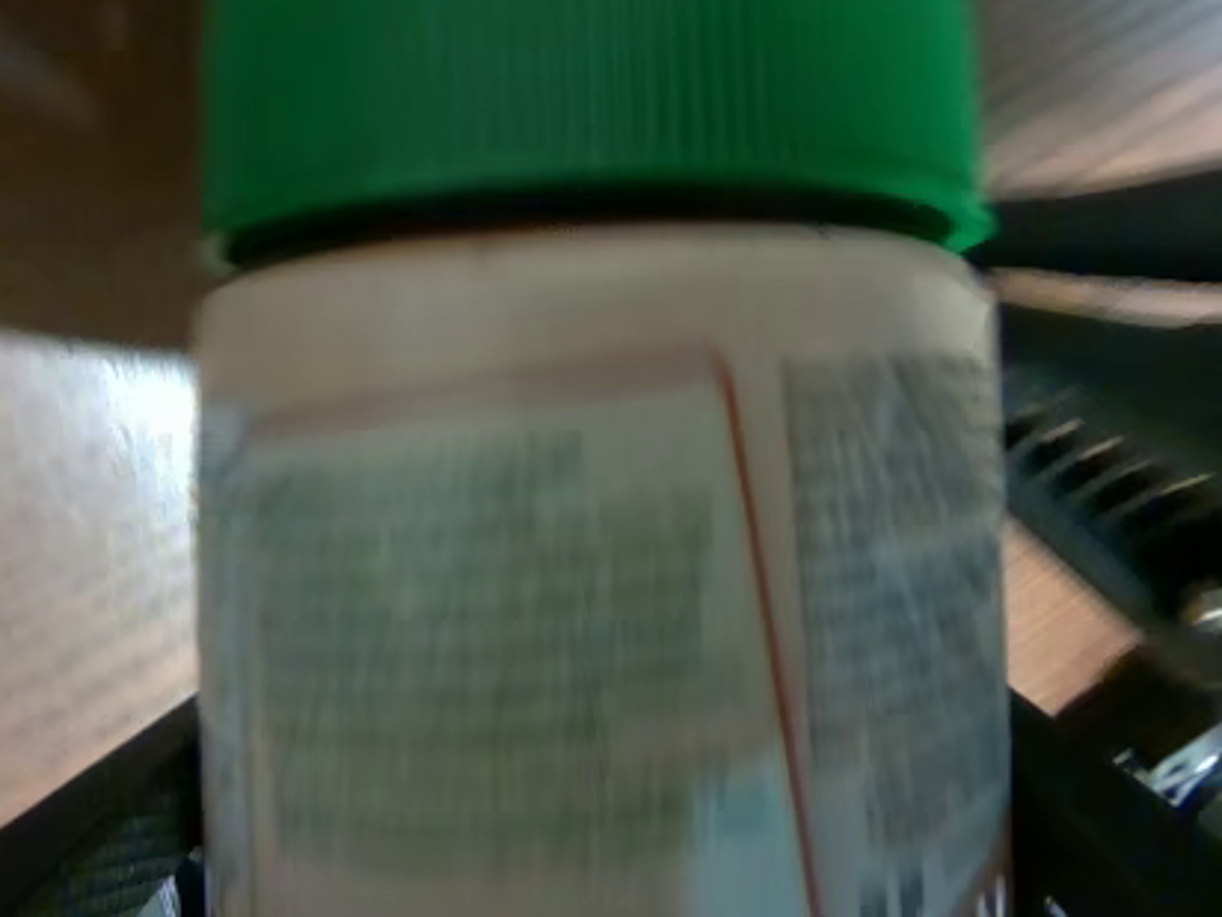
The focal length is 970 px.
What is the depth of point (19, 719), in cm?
13.6
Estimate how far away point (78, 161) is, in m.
0.099
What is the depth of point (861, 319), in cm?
6.2
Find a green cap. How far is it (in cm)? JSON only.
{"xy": [505, 25], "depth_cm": 5.7}
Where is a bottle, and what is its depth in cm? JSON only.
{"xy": [603, 695], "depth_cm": 5.6}
